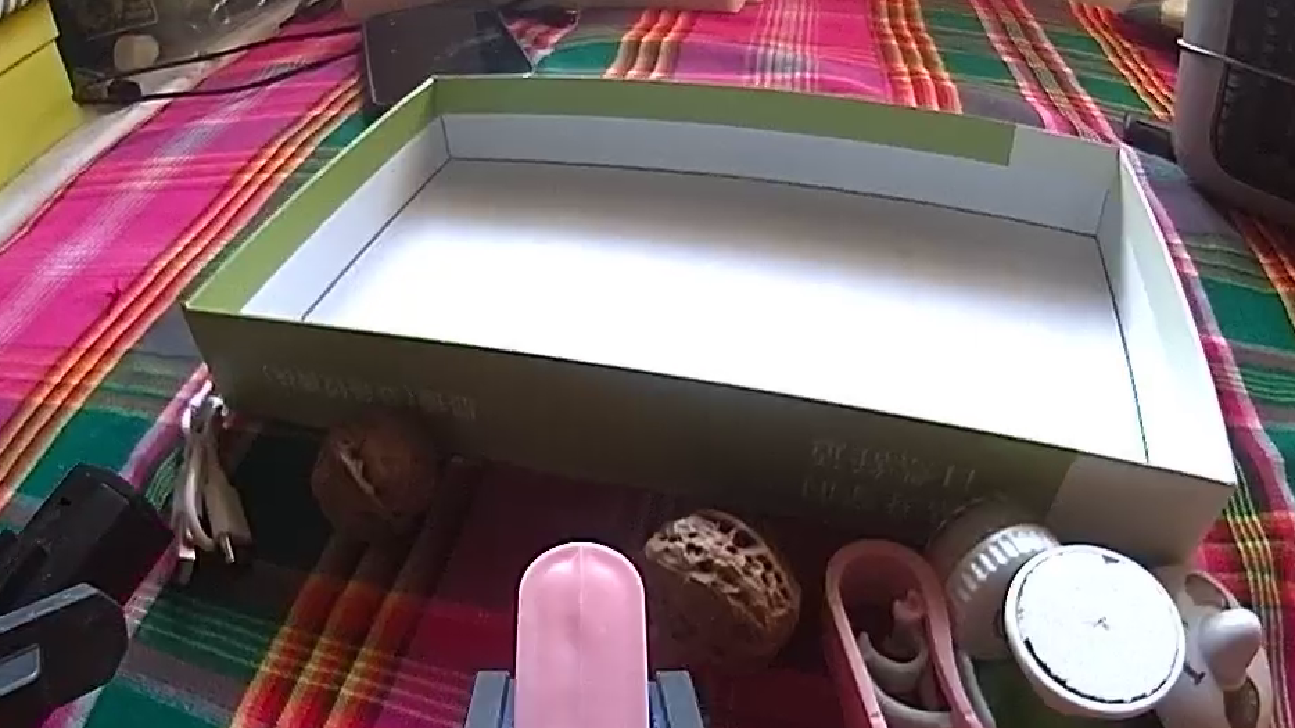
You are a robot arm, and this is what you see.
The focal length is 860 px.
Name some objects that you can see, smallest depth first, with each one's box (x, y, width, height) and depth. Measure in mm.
- walnut: [642, 510, 159, 157]; 141 mm
- walnut: [311, 413, 127, 126]; 174 mm
- white cable: [171, 383, 81, 190]; 188 mm
- green white box lid: [187, 76, 1047, 483]; 222 mm

